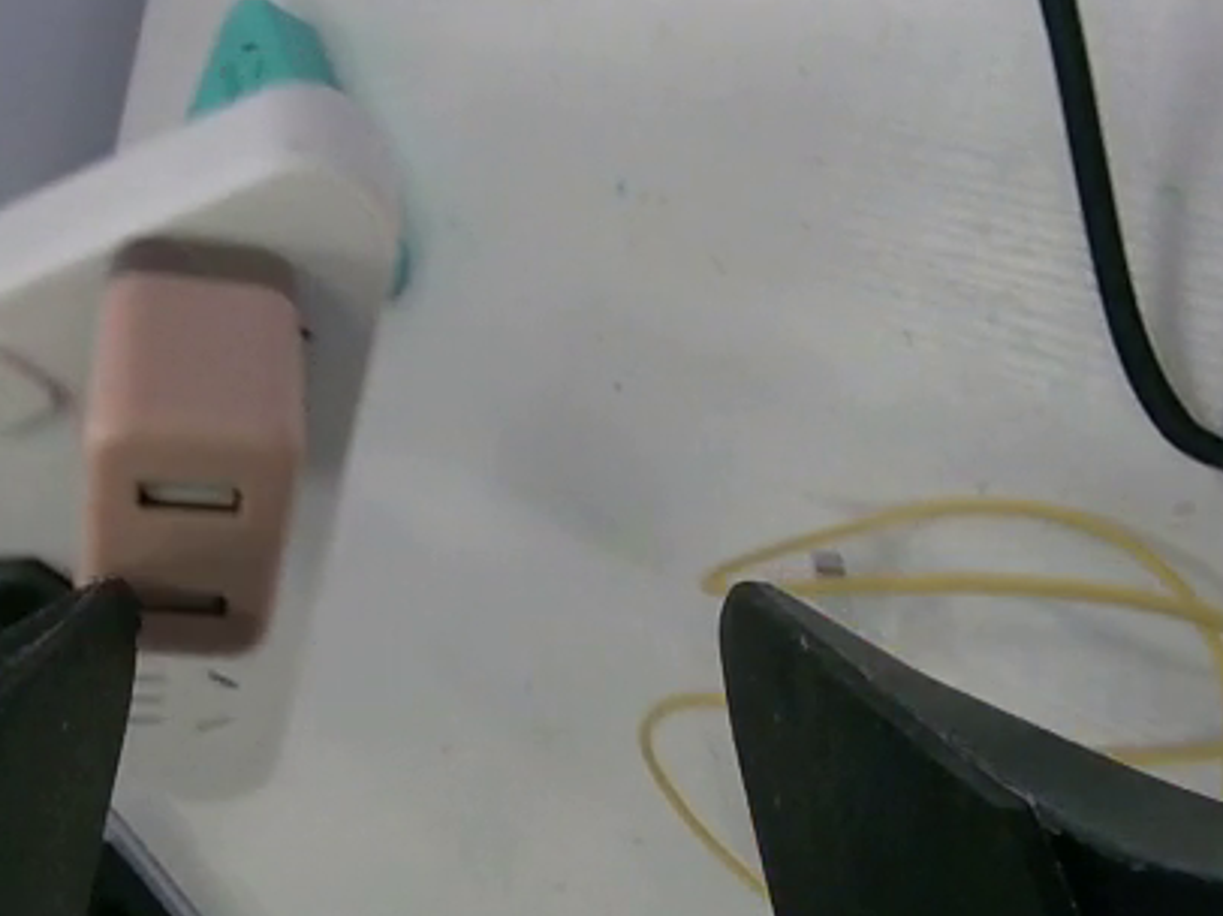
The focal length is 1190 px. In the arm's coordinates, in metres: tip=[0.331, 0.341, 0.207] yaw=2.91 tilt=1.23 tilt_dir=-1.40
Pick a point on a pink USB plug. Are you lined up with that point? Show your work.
Pink USB plug: at (194, 420)
Where the gripper would land if it went straight down: (1043, 641)
Offset right in the image ≈ -0.006 m
Offset up in the image ≈ 0.021 m
Image right, in the arm's axes = (cos(yaw), sin(yaw)) = (cos(2.91), sin(2.91)) = (-0.973, 0.230)
Image up, in the arm's axes = (-sin(yaw), cos(yaw)) = (-0.230, -0.973)
Move = offset right × image right + offset up × image up = -0.006 × (-0.973, 0.230) + 0.021 × (-0.230, -0.973) = (0.001, -0.022) m
Target = tip + move = (0.331, 0.341) + (0.001, -0.022) = (0.332, 0.319) m
Distance to move = √(0.001² + (-0.022)²) = 0.022 m
Lined up (within 0.02 m)? 0.022 ≥ 0.02, so no
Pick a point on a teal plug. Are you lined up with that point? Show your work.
Teal plug: at (269, 46)
Where the gripper would land if it went straight down: (1043, 641)
Offset right in the image ≈ -0.261 m
Offset up in the image ≈ 0.244 m
Image right, in the arm's axes = (cos(yaw), sin(yaw)) = (cos(2.91), sin(2.91)) = (-0.973, 0.230)
Image up, in the arm's axes = (-sin(yaw), cos(yaw)) = (-0.230, -0.973)
Move = offset right × image right + offset up × image up = -0.261 × (-0.973, 0.230) + 0.244 × (-0.230, -0.973) = (0.198, -0.297) m
Target = tip + move = (0.331, 0.341) + (0.198, -0.297) = (0.529, 0.044) m
Distance to move = √(0.198² + (-0.297)²) = 0.357 m
Lined up (within 0.02 m)? 0.357 ≥ 0.02, so no
